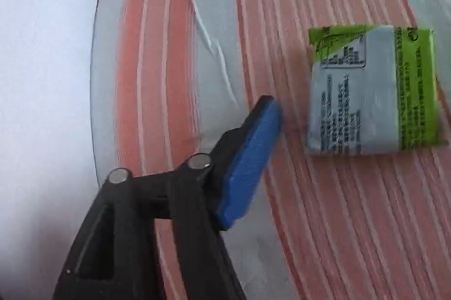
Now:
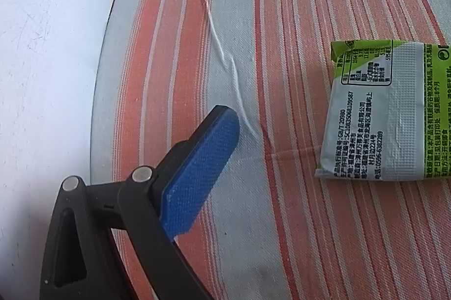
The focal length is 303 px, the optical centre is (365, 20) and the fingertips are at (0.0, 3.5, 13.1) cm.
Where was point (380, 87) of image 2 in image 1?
[355, 69]
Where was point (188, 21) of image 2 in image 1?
[173, 9]
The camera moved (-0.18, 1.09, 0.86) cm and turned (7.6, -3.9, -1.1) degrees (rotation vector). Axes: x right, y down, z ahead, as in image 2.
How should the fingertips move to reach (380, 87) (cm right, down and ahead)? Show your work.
In image 1: (355, 69)
Lens distortion: small
Corrected for the turn = (355, 69) rotated by (-7.6, 3.9, 1.1) degrees = (374, 111)
Parallax in y = 111 - 87 = 24 px
Pixels from centre = 111 - 20 = 91 px
Depth = (focal length · move down - pixels from centre · move ahead) / parallax = (303 · 1.09 - 91 · 0.86) / 24 = (330.27 - 78.26) / 24 = 252.01 / 24 = 10.5 cm
Right of the camera = (x - centre x) · depth / focal length = (380 - 365) · 10.5 / 303 = 0.5 cm
Down from the camera = (y - centre y) · depth / focal length = (87 - 20) · 10.5 / 303 = 2.3 cm
From the fingertips = (right, down, depth) - fingertips = (0.5, 2.3, 10.5) - (0.0, 3.5, 13.1) = (0.5, -1.2, -2.6) cm
Between the fingers? maybe
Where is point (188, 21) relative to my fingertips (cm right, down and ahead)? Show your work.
In image 1: (173, 9)
Lens distortion: too large to triangulate
Depth by eye ≈ 13.9 cm
Right of the camera ≈ -9.3 cm
Down from the camera ≈ 0.1 cm
From the fingertips = (right, down, depth) - fingertips = (-9.3, 0.1, 13.9) - (0.0, 3.5, 13.1) = (-9.3, -3.4, 0.8) cm
Between the fingers? no
